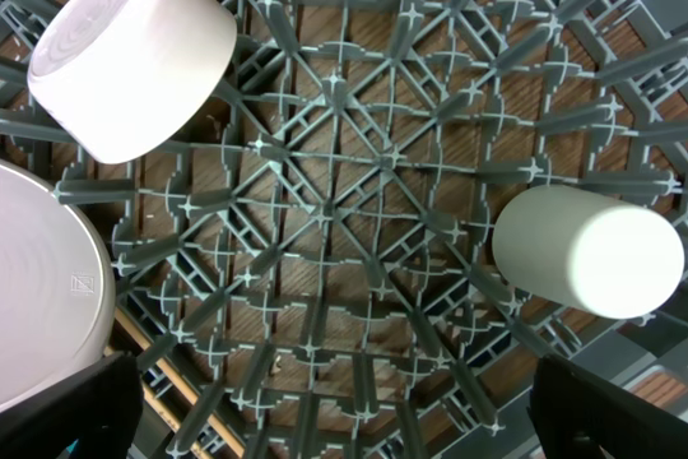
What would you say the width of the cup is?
2.4 in
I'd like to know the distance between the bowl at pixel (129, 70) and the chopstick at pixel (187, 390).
9.0 in
